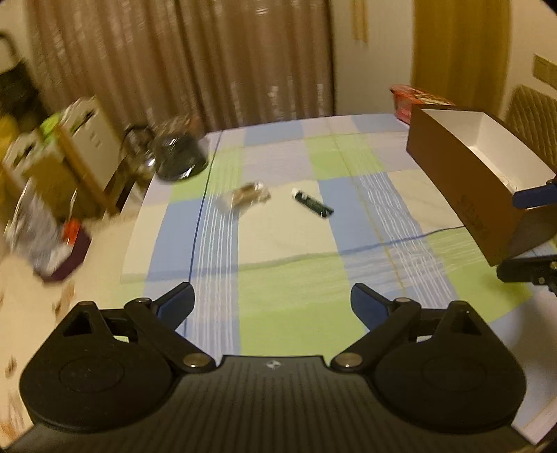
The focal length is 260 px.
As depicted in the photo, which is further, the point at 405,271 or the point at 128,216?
the point at 128,216

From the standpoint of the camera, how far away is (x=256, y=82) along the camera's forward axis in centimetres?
134.7

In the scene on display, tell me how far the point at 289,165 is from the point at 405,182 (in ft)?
0.76

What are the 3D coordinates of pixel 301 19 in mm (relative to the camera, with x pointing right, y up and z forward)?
(150, 1086, 1074)

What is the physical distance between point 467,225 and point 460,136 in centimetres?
29.5

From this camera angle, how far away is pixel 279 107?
1.46 m

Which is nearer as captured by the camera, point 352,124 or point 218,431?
point 218,431

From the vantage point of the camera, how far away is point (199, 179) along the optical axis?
0.51 m

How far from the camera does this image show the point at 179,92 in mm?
1277

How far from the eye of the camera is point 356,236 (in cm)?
36.8

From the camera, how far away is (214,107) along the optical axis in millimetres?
1390

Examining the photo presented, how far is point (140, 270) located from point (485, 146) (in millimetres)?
788

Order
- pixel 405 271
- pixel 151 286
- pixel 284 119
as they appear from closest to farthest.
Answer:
pixel 405 271 → pixel 151 286 → pixel 284 119

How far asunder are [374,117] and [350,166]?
10.59 inches

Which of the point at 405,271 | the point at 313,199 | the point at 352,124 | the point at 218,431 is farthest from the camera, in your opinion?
the point at 352,124

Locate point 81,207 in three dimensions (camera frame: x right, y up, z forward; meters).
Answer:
(-0.809, 0.063, 0.875)

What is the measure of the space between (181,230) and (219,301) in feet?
0.52

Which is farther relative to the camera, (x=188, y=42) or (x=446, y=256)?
(x=188, y=42)

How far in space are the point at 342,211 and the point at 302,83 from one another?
1.22 m

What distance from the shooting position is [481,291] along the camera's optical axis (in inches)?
10.38

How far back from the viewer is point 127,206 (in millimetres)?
1026

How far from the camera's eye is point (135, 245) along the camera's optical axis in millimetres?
403

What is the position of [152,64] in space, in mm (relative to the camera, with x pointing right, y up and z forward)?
(-671, 873, 1129)
